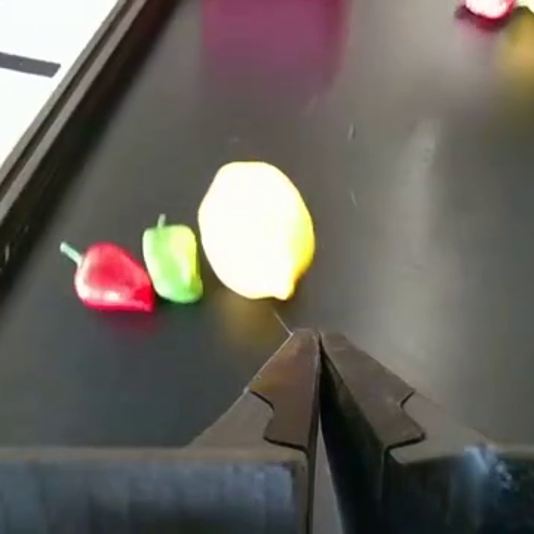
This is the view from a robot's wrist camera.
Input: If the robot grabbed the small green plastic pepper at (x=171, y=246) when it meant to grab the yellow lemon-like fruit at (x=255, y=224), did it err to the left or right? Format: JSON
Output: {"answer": "left"}
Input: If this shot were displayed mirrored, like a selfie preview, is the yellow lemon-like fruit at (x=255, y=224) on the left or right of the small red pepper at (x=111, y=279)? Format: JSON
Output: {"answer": "left"}
